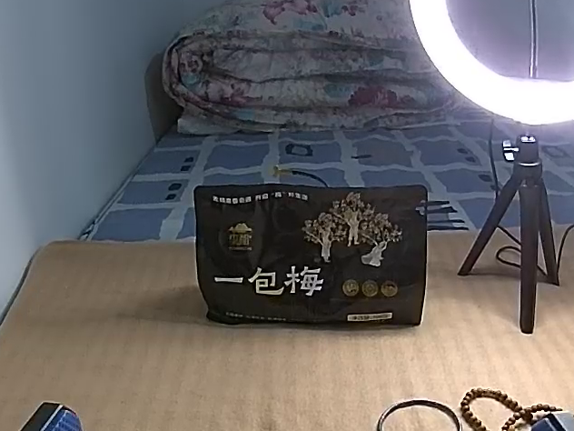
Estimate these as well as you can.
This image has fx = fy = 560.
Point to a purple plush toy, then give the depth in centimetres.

Not in frame

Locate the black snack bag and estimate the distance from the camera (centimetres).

[310, 255], 56.8cm

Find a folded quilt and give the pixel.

[297, 65]

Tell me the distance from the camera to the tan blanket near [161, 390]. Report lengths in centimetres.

49.9

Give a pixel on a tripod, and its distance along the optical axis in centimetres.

[529, 205], 56.1cm

